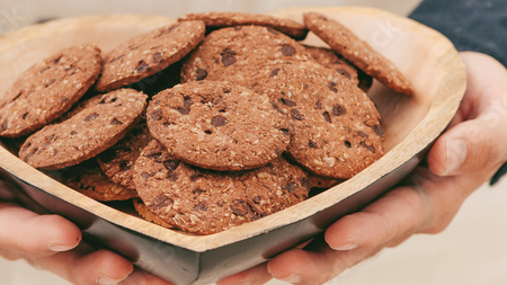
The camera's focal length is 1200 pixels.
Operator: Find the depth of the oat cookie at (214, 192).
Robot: Roughly 0.53 meters
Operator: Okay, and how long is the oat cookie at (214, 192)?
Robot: Roughly 0.08 meters
